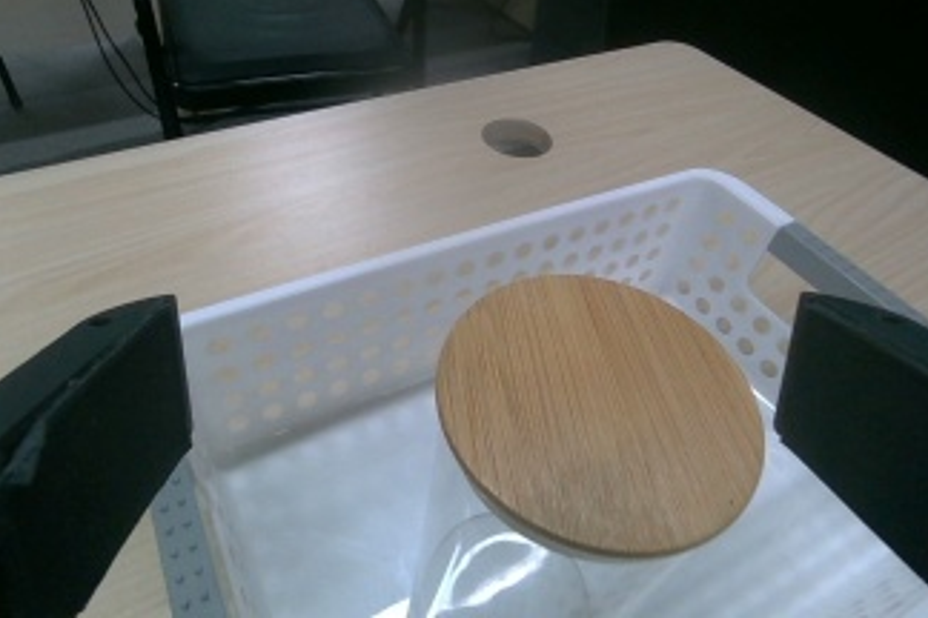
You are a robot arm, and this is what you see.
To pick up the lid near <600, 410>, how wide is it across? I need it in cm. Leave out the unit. 6.7
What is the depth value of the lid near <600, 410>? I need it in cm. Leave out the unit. 12.6
